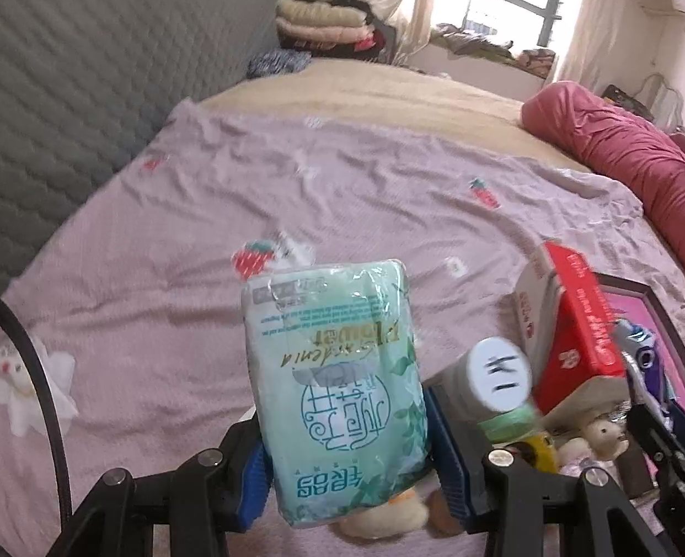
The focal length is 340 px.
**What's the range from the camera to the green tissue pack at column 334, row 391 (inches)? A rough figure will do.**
3 in

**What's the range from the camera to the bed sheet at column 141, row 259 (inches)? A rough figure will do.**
13 in

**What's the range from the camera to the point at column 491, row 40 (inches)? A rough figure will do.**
91 in

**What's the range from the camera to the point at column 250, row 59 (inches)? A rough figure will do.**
44 in

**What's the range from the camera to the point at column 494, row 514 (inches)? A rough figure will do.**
2 in

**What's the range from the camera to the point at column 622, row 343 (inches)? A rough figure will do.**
9 in

